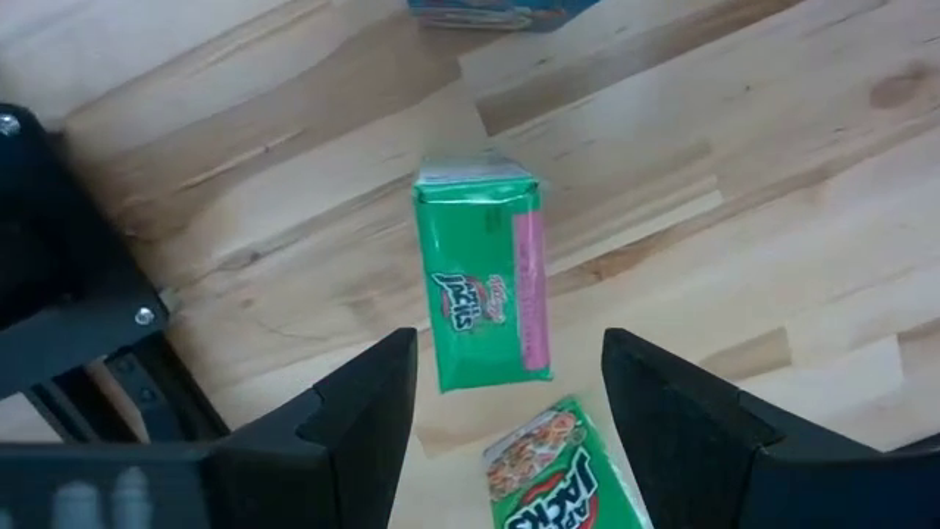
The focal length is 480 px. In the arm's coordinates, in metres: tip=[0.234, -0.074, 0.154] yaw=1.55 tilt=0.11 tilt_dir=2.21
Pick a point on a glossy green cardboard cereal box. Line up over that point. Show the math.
Glossy green cardboard cereal box: at (478, 200)
Going straight down, the gripper lands at: (493, 291)
Offset right in the image ~ -0.005 m
Offset up in the image ~ 0.029 m
Image right, in the arm's axes = (cos(yaw), sin(yaw)) = (cos(1.55), sin(1.55)) = (0.021, 1.000)
Image up, in the arm's axes = (-sin(yaw), cos(yaw)) = (-1.000, 0.021)
Move = offset right * image right + offset up * image up = -0.005 * (0.021, 1.000) + 0.029 * (-1.000, 0.021) = (-0.029, -0.004) m
Target = tip + move = (0.234, -0.074) + (-0.029, -0.004) = (0.205, -0.078) m
Distance to move = sqrt((-0.029)**2 + (-0.004)**2) = 0.029 m
Lined up to begin with (within 0.02 m)? 0.029 >= 0.02, so no
